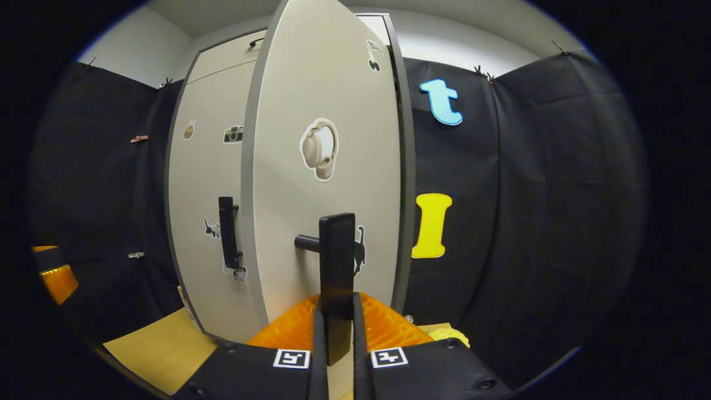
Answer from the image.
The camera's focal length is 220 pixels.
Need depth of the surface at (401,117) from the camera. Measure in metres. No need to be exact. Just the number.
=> 0.28
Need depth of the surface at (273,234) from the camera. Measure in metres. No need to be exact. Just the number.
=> 0.12
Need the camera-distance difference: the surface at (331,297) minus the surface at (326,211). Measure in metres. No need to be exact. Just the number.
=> -0.05
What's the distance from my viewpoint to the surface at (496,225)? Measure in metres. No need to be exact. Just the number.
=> 0.86
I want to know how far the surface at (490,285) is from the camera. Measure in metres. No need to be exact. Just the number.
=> 0.82
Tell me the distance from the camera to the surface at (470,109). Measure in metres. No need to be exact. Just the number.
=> 0.84
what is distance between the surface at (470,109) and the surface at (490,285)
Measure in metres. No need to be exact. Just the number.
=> 0.97
